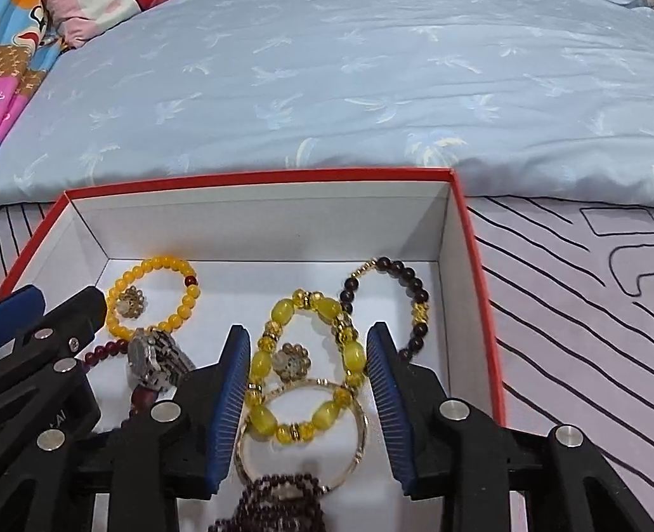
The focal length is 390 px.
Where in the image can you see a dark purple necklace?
(268, 518)

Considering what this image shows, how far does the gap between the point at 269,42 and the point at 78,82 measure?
0.276 meters

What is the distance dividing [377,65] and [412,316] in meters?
0.247

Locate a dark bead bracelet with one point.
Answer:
[417,303]

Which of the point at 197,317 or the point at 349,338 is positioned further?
the point at 197,317

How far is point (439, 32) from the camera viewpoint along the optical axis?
381mm

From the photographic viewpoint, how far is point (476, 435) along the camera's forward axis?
7.1 cm

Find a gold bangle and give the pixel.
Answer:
(361, 443)

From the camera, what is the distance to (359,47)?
14.17 inches

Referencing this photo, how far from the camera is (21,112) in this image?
0.394 metres

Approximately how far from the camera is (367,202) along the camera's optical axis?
0.191 meters

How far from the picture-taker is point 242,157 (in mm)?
248

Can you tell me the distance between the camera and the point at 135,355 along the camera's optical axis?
180mm

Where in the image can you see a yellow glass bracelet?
(353, 357)

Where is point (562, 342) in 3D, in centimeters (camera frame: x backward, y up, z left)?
(-17.6, -4.1, -12.3)

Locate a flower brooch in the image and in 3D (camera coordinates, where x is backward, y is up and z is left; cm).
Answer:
(291, 361), at (-18.5, -4.6, 1.7)

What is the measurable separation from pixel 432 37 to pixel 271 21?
0.729 feet

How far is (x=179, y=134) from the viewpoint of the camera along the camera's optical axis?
280 mm

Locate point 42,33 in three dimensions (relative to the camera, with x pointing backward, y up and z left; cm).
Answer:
(-48.5, 42.2, 52.3)

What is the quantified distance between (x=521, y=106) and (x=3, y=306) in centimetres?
34.9

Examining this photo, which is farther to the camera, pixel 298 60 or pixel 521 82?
pixel 298 60

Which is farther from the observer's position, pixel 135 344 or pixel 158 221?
pixel 158 221
